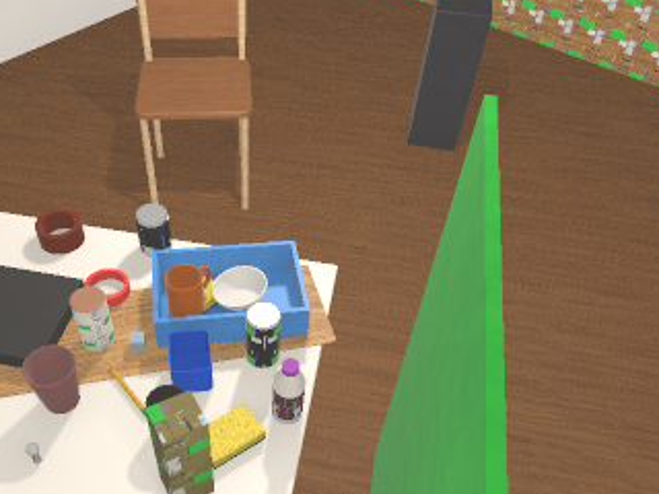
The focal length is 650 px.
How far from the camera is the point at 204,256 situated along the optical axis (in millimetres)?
1349

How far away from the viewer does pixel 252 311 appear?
1.161m

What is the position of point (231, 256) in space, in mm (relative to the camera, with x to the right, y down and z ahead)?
(-209, 20, 1364)

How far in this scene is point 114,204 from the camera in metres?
2.735

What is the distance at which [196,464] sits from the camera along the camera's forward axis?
0.931 metres

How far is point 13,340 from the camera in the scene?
1163mm

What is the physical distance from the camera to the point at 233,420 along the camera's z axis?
1.095 meters

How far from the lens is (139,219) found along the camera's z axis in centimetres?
135.7

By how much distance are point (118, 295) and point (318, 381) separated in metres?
1.014

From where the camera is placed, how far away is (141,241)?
4.581ft

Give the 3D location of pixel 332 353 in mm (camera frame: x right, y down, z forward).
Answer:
(8, 373, 2250)

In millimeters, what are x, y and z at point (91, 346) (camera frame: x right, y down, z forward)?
(-461, 190, 1193)

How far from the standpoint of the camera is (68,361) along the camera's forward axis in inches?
43.03
